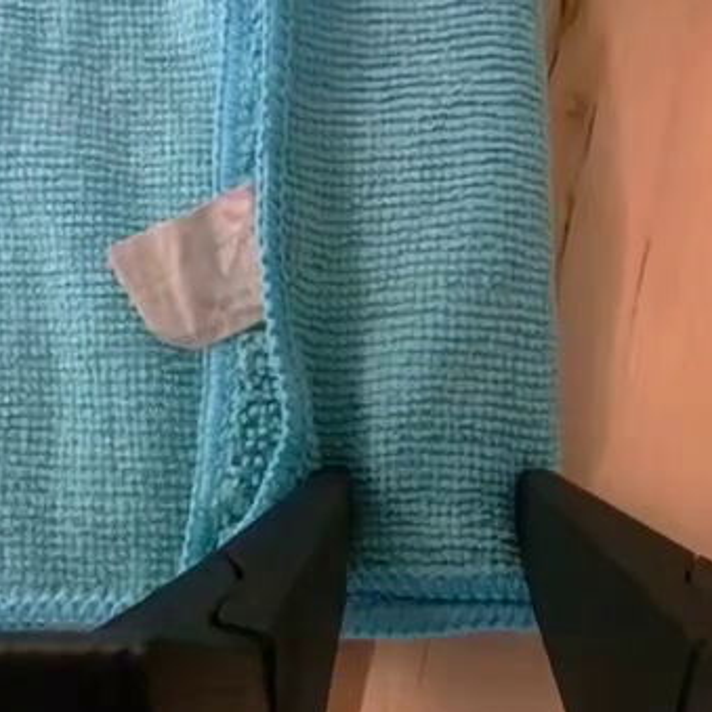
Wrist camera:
(1) To center the folded strip located at 412,316 on the gripper's axis, what sideways and vertical motion is required (millimeters)? No need to be exact. Return JSON. Use signs: + is right and down.
Solution: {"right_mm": -6, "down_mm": -29}
(2) How deep is the folded strip located at 412,316 relative to the fingertips, in the gripper's pointing direction (millimeters)? No need to be exact. Return JSON.
Solution: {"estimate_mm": 9}
